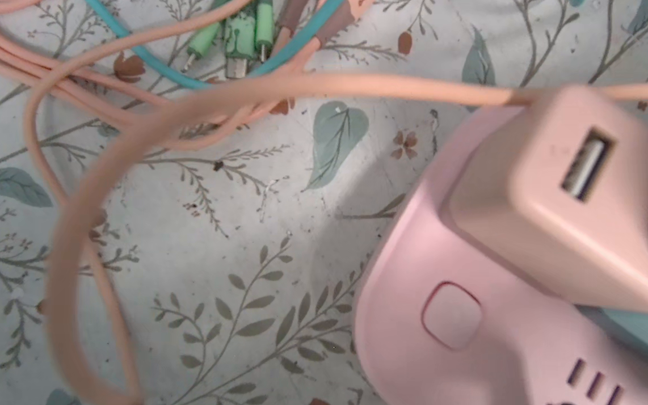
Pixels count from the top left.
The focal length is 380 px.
**Find the depth of point column 589, row 346.**
Roughly 101 mm.

**Give me the range from the camera to point column 280, row 232.**
Roughly 140 mm.

**Find the depth of point column 350, row 38.**
Roughly 148 mm.

**I'd like the distance from the camera to point column 181, row 81.**
Roughly 145 mm.

**i need the depth for point column 79, row 67**
Roughly 141 mm.

